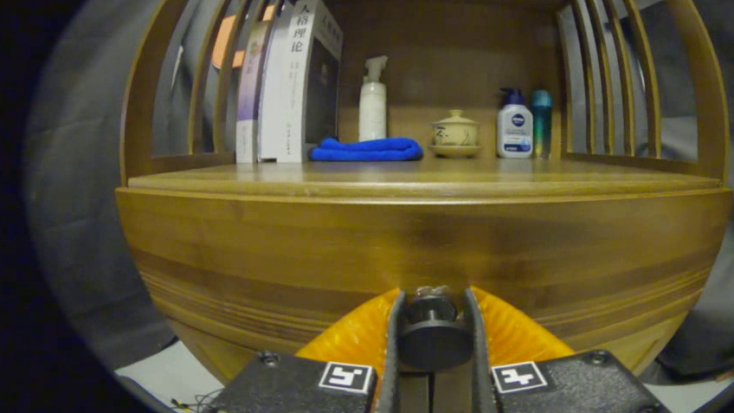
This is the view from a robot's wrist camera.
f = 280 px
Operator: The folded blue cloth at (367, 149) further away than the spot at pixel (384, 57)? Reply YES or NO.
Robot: NO
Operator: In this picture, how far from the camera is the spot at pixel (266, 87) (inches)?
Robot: roughly 12.8 in
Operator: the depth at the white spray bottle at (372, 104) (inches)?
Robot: roughly 16.5 in
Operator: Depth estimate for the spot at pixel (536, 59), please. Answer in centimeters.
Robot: roughly 37.9 cm
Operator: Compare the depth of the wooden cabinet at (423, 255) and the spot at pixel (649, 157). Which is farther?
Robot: the spot at pixel (649, 157)
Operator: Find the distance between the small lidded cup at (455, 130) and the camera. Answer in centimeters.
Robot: roughly 37.9 cm
